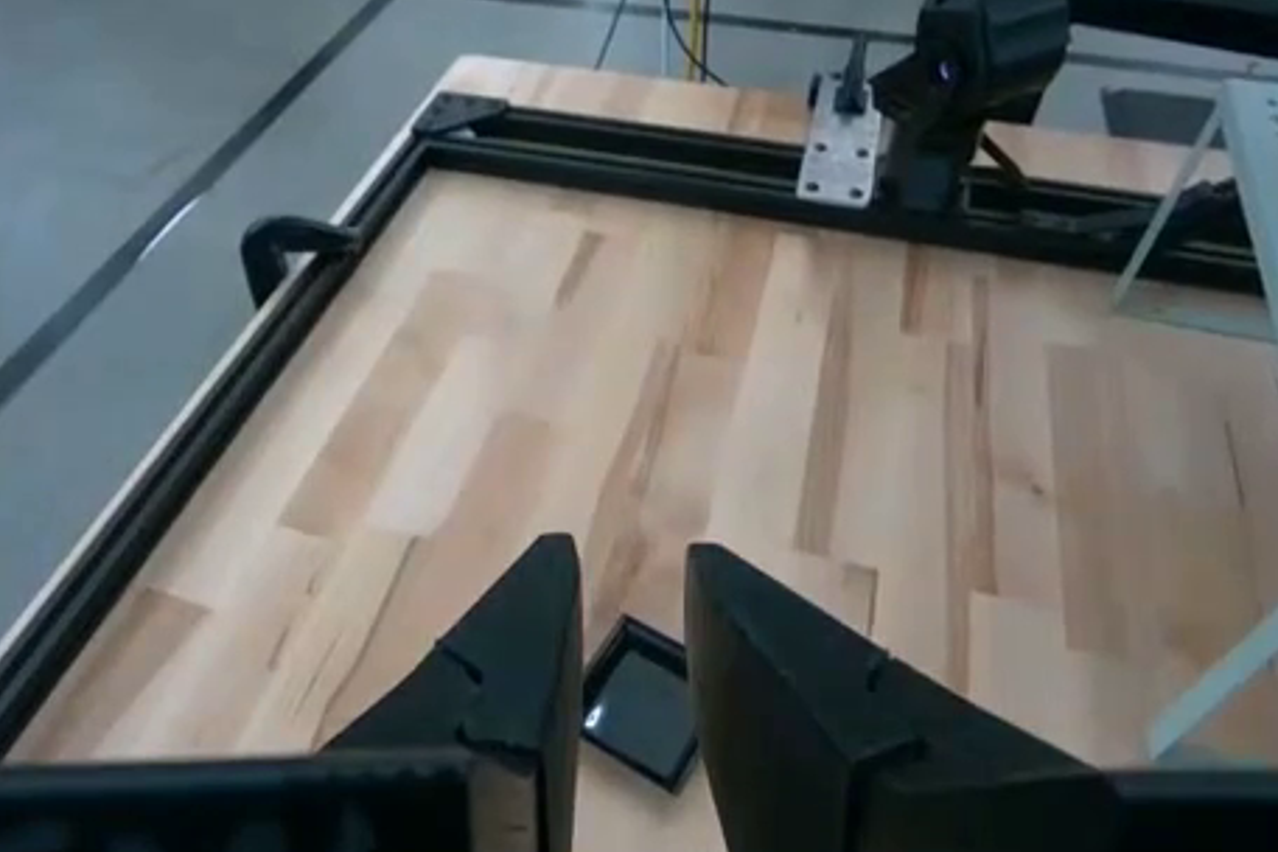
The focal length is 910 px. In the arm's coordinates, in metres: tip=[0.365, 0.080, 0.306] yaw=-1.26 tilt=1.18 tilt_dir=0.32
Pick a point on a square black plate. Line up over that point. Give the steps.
Square black plate: pixel (634, 688)
Going straight down, the gripper lands: below the picture
Offset right in the picture ≈ 0.018 m
Offset up in the picture ≈ 0.153 m
Picture right, in the arm's axes = (cos(yaw), sin(yaw)) = (cos(-1.26), sin(-1.26)) = (0.306, -0.952)
Picture up, in the arm's axes = (-sin(yaw), cos(yaw)) = (0.952, 0.306)
Move = offset right × picture right + offset up × picture up = 0.018 × (0.306, -0.952) + 0.153 × (0.952, 0.306) = (0.151, 0.030) m
Target = tip + move = (0.365, 0.080) + (0.151, 0.030) = (0.516, 0.110) m
Distance to move = √(0.151² + 0.030²) = 0.154 m
Lined up before moving (within 0.02 m)? 0.154 ≥ 0.02, so no
